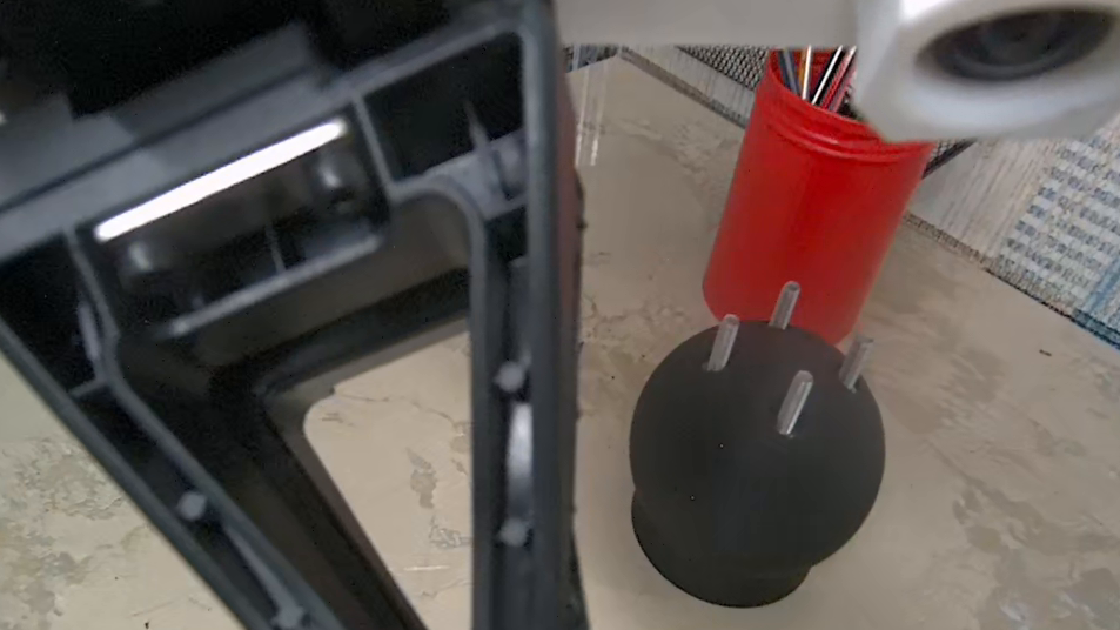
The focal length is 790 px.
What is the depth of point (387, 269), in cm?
9.3
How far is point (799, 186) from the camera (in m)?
0.461
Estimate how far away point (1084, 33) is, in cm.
9.9
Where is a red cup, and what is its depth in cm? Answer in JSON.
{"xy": [803, 216], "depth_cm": 47.1}
